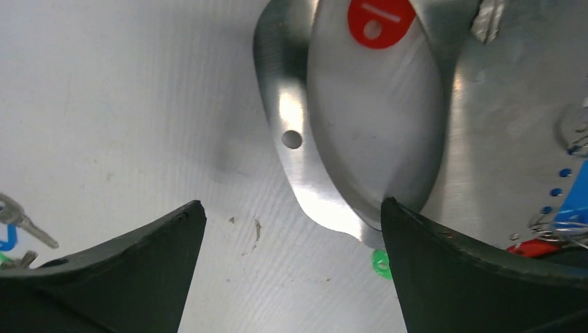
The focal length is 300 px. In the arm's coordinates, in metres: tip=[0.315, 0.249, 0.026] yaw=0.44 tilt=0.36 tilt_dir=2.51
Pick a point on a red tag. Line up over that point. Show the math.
Red tag: pixel (381, 19)
Where the gripper would land: (294, 194)
Offset right in the image ≈ 0.032 m
Offset up in the image ≈ 0.084 m
Image right, in the arm's axes = (cos(yaw), sin(yaw)) = (cos(0.44), sin(0.44)) = (0.905, 0.426)
Image up, in the arm's axes = (-sin(yaw), cos(yaw)) = (-0.426, 0.905)
Move = offset right × image right + offset up × image up = 0.032 × (0.905, 0.426) + 0.084 × (-0.426, 0.905) = (-0.007, 0.090) m
Goal = tip + move = (0.315, 0.249) + (-0.007, 0.090) = (0.308, 0.339) m
Length of the move = √((-0.007)² + 0.090²) = 0.090 m
Lined up already (within 0.02 m)? 0.090 ≥ 0.02, so no
